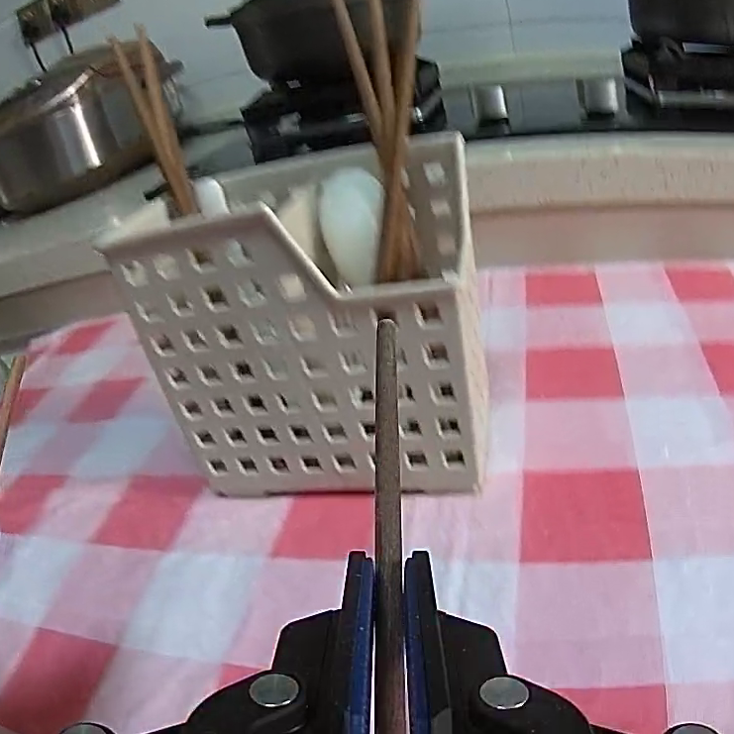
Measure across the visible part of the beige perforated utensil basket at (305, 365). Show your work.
Physical size ≈ 16.2 cm
Opposite edges: (277, 163), (310, 490)
Size in the image = √((310 - 277)² + (490 - 163)²) = 329 px
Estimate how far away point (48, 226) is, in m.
0.64
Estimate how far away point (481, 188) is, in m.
0.43
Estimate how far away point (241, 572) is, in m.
0.27
